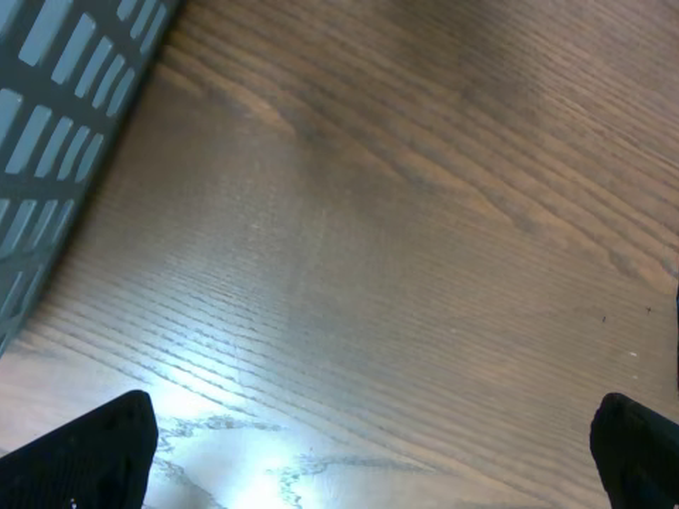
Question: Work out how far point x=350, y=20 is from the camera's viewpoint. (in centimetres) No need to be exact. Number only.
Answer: 29

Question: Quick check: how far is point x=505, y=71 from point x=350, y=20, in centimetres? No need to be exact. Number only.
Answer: 11

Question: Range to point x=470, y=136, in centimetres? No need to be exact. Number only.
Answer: 31

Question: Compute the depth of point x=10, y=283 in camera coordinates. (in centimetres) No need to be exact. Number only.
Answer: 23

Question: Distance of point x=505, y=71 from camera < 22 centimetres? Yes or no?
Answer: No

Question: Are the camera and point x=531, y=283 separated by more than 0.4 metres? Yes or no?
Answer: No

